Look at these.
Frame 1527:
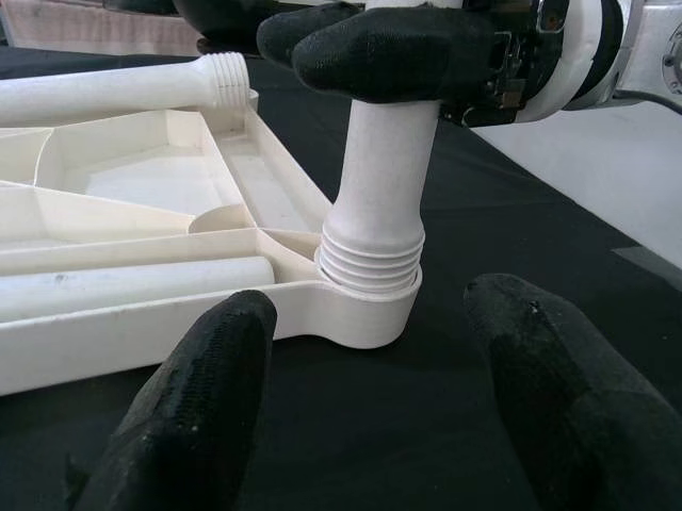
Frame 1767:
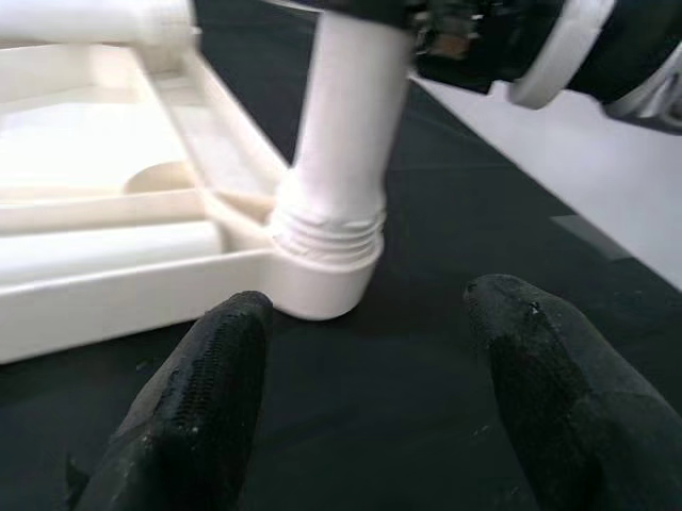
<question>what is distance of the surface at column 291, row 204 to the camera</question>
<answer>18.1 centimetres.</answer>
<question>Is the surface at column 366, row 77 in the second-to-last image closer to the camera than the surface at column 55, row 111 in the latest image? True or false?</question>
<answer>True.</answer>
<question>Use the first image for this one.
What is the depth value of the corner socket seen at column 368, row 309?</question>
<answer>20.0 centimetres.</answer>
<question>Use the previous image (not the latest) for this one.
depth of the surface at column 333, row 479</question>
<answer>16.0 centimetres.</answer>
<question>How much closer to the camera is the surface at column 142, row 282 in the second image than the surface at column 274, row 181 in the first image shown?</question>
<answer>19.3 centimetres.</answer>
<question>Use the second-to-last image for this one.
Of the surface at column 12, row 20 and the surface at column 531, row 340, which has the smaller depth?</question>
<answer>The surface at column 531, row 340.</answer>
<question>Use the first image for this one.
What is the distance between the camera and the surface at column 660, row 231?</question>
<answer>35.3 centimetres.</answer>
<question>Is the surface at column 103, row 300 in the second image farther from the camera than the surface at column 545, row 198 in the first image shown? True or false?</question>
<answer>False.</answer>
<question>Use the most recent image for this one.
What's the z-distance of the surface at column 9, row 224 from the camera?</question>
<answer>18.1 centimetres.</answer>
